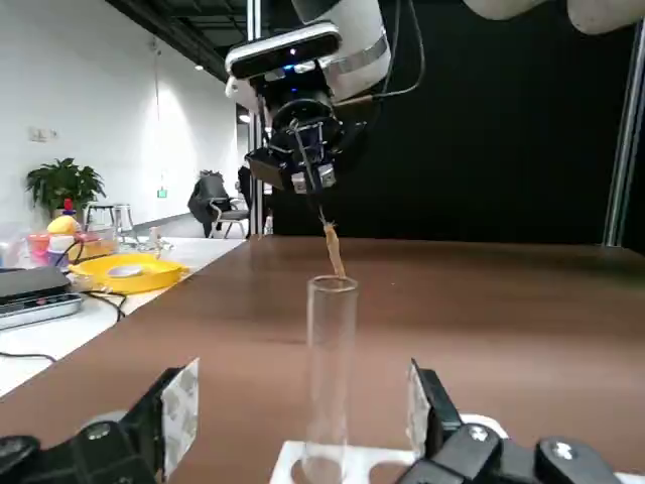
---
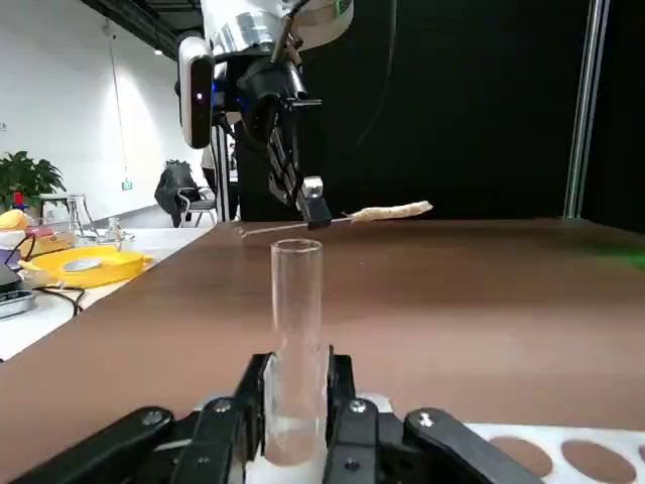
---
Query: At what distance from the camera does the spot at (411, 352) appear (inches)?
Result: 16.7 inches
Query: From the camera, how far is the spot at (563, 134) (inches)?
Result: 48.6 inches
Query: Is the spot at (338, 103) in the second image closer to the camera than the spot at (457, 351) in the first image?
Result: Nope
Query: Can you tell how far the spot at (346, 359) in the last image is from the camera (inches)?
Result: 5.8 inches
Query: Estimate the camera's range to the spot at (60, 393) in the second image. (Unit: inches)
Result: 14.3 inches
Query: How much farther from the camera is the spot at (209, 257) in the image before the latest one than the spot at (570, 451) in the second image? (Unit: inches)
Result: 29.1 inches
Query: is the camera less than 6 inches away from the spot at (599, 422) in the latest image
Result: Nope
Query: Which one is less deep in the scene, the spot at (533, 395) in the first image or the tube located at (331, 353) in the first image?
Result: The tube located at (331, 353) in the first image
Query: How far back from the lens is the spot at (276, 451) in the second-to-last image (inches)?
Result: 12.2 inches
